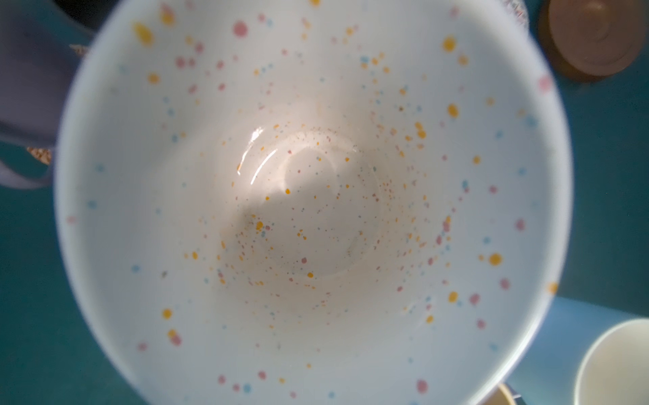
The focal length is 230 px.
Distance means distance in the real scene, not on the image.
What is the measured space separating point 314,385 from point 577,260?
0.320 metres

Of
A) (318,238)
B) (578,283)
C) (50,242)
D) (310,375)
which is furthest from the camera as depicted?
(578,283)

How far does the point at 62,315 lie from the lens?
0.686ft

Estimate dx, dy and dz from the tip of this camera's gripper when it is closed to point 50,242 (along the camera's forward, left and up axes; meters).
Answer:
(0.115, 0.248, 0.035)

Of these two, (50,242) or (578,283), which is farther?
(578,283)

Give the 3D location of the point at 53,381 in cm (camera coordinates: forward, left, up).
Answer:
(20.8, 24.8, -13.6)

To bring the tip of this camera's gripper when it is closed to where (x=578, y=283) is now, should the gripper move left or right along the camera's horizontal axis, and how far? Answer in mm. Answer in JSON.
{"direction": "right", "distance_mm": 271}

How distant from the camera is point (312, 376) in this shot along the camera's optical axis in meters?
0.067

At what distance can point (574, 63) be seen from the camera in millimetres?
226

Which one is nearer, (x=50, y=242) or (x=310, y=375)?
(x=310, y=375)

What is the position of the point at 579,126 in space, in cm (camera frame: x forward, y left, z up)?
(23.7, -27.1, 9.5)

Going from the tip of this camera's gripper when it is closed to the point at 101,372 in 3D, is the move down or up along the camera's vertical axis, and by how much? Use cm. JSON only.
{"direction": "down", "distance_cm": 7.8}

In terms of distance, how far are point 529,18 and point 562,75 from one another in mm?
65

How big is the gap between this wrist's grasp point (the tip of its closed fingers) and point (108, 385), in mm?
247

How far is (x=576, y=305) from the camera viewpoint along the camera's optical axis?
0.540ft

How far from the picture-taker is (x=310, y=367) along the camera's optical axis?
70 mm

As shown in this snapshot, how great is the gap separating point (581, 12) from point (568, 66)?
51 millimetres

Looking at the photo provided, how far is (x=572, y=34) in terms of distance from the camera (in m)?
0.227

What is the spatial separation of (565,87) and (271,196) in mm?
326

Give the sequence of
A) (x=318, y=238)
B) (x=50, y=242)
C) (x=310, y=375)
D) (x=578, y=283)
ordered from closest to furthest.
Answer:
(x=310, y=375) → (x=318, y=238) → (x=50, y=242) → (x=578, y=283)

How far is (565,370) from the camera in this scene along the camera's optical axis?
134 mm

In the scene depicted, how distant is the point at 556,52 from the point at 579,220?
16.1cm

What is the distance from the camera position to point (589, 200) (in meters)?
0.237

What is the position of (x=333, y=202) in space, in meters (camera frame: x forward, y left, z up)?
(0.126, -0.008, 0.010)

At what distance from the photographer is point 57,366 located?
0.209 metres
